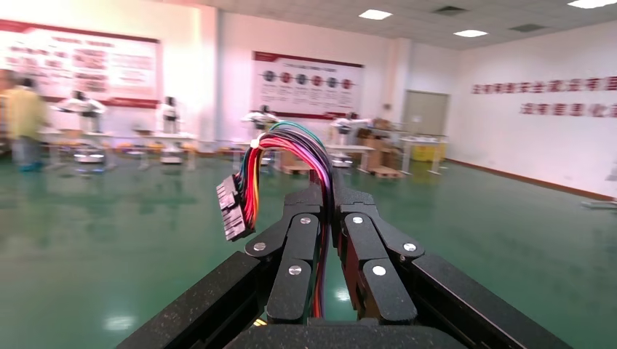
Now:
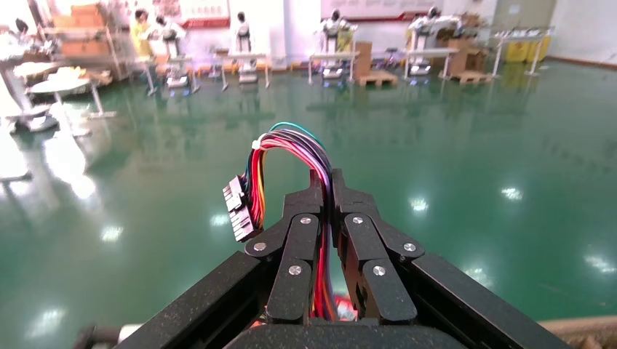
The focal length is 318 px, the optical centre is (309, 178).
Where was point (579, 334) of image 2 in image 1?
out of view
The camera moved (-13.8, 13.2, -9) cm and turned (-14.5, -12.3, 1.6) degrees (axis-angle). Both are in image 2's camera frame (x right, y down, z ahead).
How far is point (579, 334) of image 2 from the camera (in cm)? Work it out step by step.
Same point in image 1: out of view, so can't triangulate
Depth by eye ~ 54.9 cm
